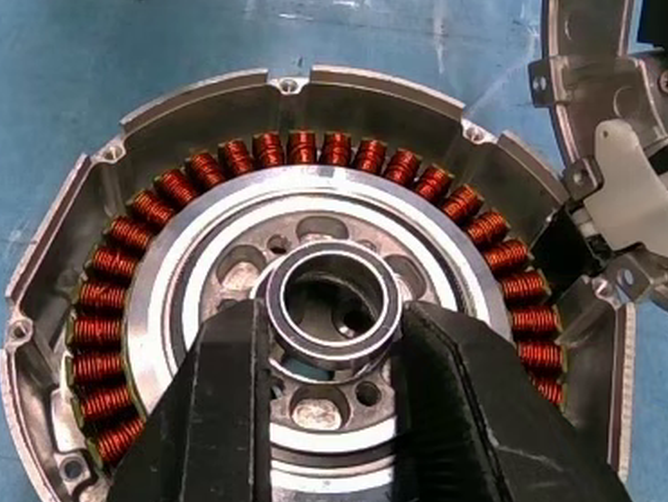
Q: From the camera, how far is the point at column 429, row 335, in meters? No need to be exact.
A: 0.09 meters
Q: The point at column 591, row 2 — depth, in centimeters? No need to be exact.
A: 11 centimeters
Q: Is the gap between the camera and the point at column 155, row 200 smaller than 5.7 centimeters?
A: No
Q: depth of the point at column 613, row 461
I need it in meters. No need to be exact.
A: 0.10 meters
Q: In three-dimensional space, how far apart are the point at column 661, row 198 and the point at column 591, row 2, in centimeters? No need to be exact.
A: 3 centimeters
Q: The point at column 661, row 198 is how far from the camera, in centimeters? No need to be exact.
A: 10 centimeters
